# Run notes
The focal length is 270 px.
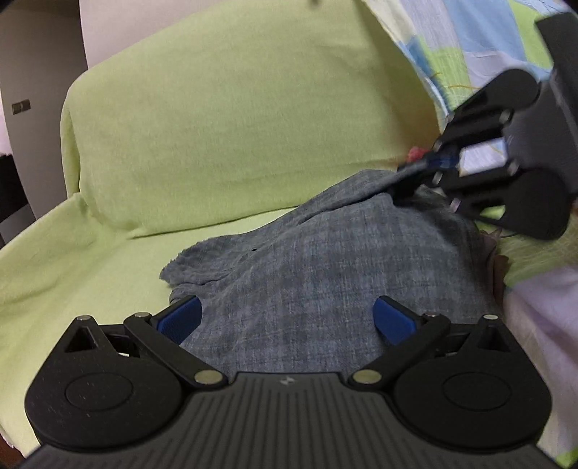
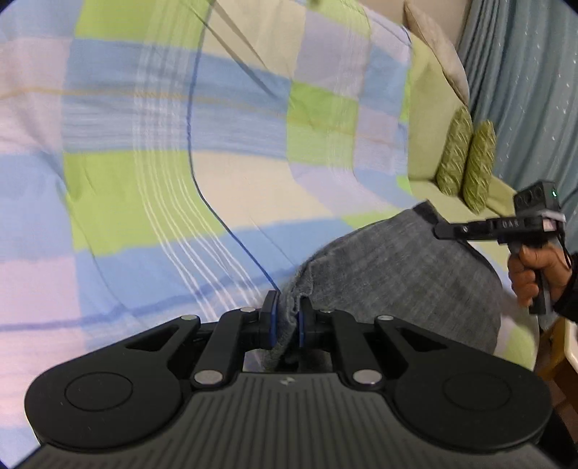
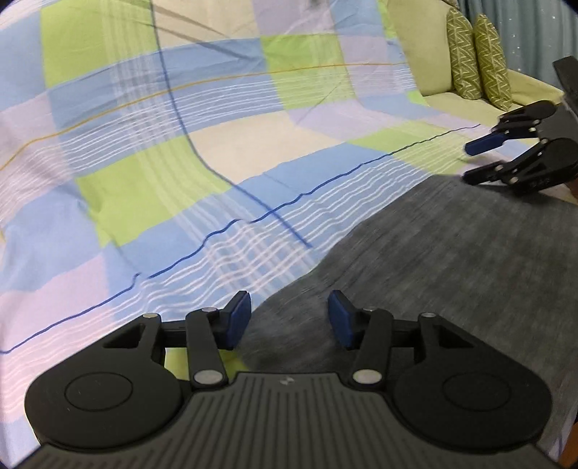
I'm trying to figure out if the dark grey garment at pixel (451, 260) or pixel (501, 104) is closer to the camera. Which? dark grey garment at pixel (451, 260)
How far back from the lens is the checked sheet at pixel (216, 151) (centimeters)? 34.8
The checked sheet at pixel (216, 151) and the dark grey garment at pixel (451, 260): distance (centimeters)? 31.3
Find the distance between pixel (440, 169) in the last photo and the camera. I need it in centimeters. 27.6
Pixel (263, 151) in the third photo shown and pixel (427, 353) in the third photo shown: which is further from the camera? pixel (263, 151) in the third photo shown
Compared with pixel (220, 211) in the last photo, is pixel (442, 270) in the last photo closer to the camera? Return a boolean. true
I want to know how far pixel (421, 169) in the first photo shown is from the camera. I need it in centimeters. 17.9
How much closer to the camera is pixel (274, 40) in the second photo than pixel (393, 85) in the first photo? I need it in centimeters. 5.3
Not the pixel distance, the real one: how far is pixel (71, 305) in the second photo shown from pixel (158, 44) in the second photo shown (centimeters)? 29.5
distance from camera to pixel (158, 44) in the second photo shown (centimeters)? 23.3
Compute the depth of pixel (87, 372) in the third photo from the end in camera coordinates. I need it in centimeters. 4.9
